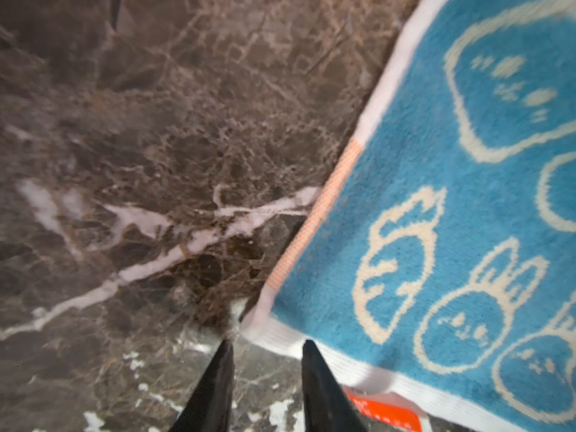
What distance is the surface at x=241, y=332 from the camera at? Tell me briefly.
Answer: About 10.1 cm from the camera.
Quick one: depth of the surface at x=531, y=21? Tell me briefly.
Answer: The depth is 8.6 cm.
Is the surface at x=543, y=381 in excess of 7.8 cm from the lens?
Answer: Yes
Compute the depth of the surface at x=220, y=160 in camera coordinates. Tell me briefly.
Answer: Looks like 7.8 cm.
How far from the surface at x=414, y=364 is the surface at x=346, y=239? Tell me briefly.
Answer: Around 7.6 cm, point to point.
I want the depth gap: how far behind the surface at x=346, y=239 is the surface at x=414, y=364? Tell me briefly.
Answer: Roughly 2.8 cm farther from the camera.
